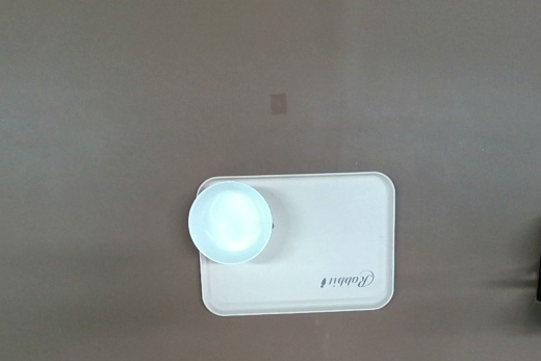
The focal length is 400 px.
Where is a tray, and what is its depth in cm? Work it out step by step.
Pixel: (348, 238)
Edges: (295, 175), (300, 312)
Size in the image = √((300 − 295)² + (312 − 175)²) = 137 px
True size ≈ 21.9 cm
Depth = focal length × true size / size in the image = 400 × 21.9 / 137 = 63.9 cm
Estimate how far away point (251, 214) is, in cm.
60.5
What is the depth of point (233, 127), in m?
0.609
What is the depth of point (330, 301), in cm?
65.1
